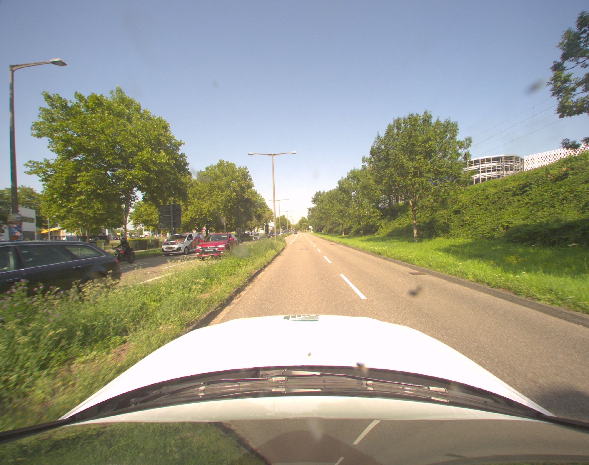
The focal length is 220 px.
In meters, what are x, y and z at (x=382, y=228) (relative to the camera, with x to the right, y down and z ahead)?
(12.81, -0.34, 33.76)

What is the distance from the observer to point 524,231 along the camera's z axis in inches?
406

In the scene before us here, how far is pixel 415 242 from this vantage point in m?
17.0

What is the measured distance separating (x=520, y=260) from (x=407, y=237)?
49.3 ft

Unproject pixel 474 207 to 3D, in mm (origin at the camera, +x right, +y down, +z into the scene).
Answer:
(14883, -1963, 18691)

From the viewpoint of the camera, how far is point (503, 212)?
13.9 m

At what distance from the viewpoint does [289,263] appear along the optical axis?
10844 millimetres

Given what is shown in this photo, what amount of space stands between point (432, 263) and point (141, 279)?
874 cm

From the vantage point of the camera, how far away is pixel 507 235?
11.9 m

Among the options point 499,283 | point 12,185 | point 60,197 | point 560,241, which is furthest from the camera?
point 60,197

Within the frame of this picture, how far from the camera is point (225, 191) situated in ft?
124

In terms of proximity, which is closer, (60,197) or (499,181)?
(60,197)

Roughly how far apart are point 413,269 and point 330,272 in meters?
3.38

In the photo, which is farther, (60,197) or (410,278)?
(60,197)

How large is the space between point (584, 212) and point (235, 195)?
118 feet

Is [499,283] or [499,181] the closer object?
[499,283]

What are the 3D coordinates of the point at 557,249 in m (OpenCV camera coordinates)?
(10.09, 0.70, 8.59)

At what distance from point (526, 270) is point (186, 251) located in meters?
20.3

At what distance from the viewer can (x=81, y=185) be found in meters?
15.1

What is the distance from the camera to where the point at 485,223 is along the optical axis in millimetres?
14797

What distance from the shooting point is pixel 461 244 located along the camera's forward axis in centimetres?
1226

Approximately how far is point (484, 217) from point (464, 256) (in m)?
9.07

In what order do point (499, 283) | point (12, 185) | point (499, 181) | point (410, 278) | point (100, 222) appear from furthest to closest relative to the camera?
point (100, 222) → point (499, 181) → point (12, 185) → point (410, 278) → point (499, 283)
